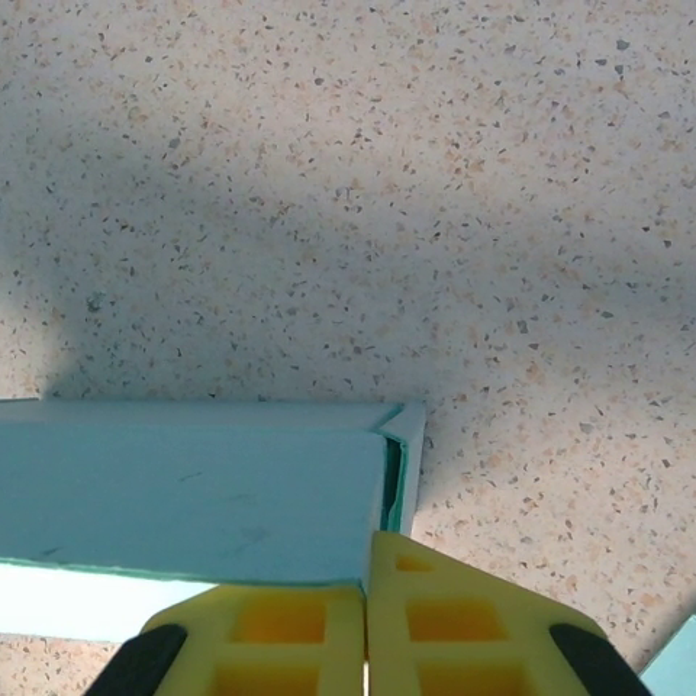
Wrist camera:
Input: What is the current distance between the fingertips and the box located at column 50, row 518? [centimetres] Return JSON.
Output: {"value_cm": 4.9}
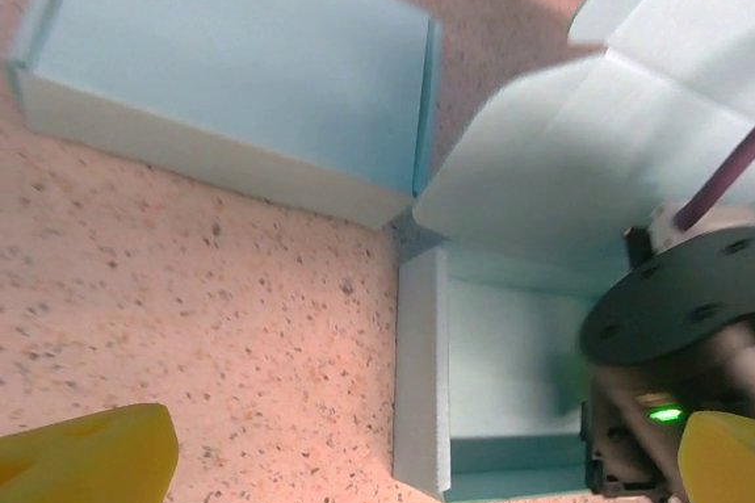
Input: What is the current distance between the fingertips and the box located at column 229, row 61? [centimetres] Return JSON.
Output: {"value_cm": 16.5}
